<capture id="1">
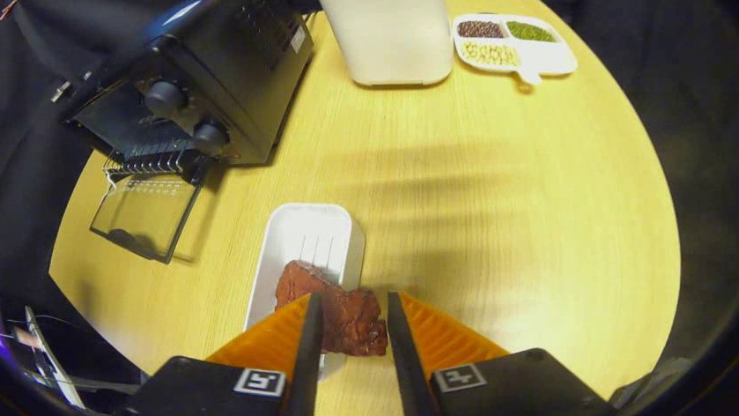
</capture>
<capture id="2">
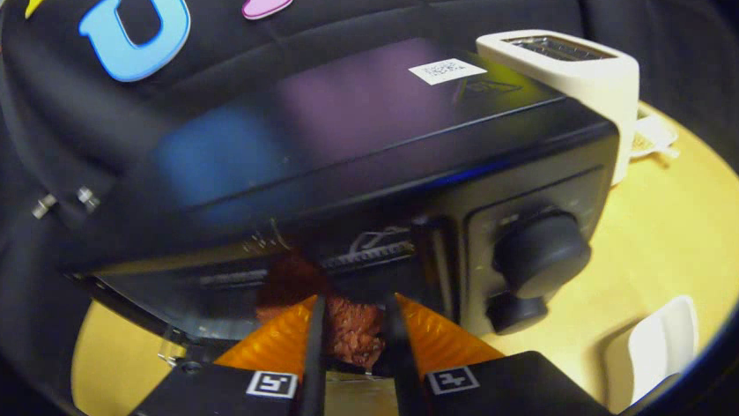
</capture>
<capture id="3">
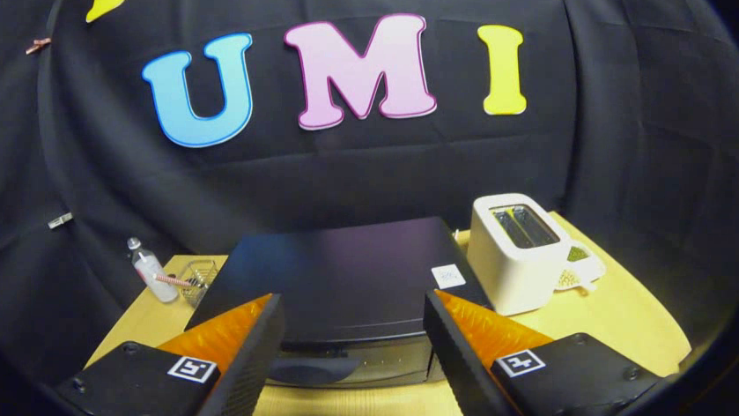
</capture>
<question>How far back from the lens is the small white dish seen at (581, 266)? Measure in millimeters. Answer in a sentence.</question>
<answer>Judging by eye, the small white dish seen at (581, 266) is 456mm from the camera.</answer>
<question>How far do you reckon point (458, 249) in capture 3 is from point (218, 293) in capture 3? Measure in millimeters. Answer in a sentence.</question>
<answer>A string stretched from point (458, 249) in capture 3 to point (218, 293) in capture 3 would measure 293mm.</answer>
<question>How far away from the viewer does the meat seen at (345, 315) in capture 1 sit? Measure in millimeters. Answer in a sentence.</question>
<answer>The distance between the camera and the meat seen at (345, 315) in capture 1 comes out to 151mm.</answer>
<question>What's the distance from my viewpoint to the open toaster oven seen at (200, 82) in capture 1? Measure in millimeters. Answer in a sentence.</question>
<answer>Relative to the camera, the open toaster oven seen at (200, 82) in capture 1 sits at a depth of 181mm.</answer>
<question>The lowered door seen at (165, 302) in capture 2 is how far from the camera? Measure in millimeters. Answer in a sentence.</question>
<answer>Measured from the camera, the lowered door seen at (165, 302) in capture 2 is 204mm away.</answer>
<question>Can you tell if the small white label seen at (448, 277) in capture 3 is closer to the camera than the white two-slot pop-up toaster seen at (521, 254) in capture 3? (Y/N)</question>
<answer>Y.</answer>
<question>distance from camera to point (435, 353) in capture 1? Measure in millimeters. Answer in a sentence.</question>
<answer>Point (435, 353) in capture 1 sits 90mm from the camera.</answer>
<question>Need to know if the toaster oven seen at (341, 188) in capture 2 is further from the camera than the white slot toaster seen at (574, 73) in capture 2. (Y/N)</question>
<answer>N.</answer>
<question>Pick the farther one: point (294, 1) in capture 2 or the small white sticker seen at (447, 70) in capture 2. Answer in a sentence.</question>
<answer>Between point (294, 1) in capture 2 and the small white sticker seen at (447, 70) in capture 2, the object deeper in the scene is point (294, 1) in capture 2.</answer>
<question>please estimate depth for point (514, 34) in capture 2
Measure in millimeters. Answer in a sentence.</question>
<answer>Relative to the camera, point (514, 34) in capture 2 sits at a depth of 269mm.</answer>
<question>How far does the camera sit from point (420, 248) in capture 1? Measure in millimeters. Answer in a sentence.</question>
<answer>Point (420, 248) in capture 1 is at a depth of 232mm.</answer>
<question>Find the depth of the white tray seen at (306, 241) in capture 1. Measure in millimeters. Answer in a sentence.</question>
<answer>The range from the camera to the white tray seen at (306, 241) in capture 1 is 245mm.</answer>
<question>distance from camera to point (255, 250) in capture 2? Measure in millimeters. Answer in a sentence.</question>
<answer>From where the picture was taken, point (255, 250) in capture 2 is about 82mm away.</answer>
